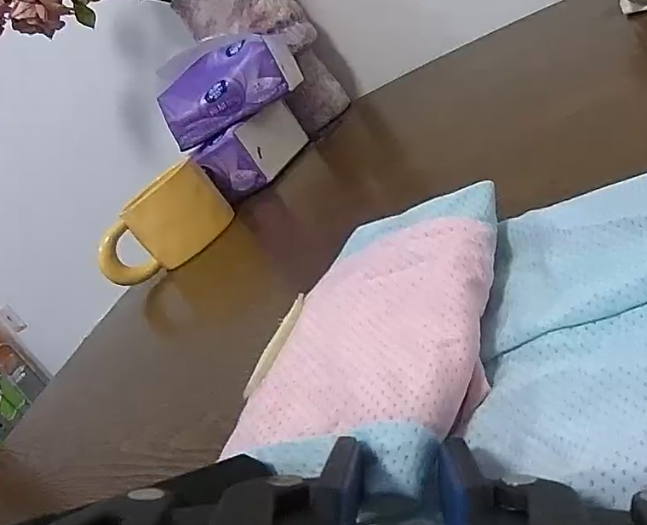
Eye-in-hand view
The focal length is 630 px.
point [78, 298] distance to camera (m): 1.465
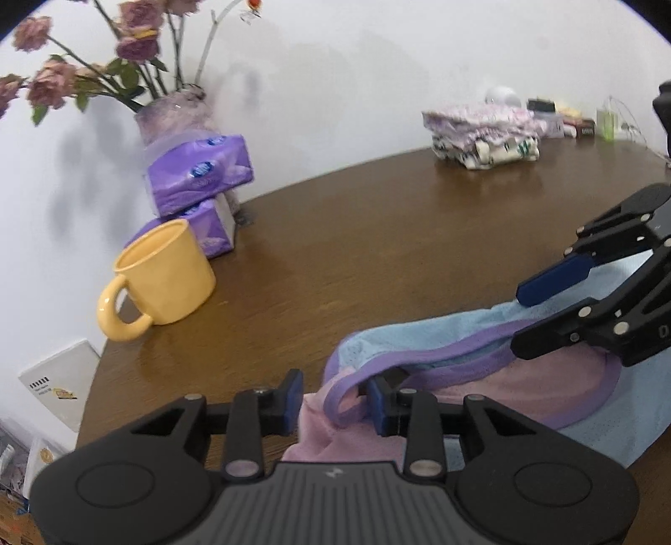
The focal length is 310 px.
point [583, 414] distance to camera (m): 0.121
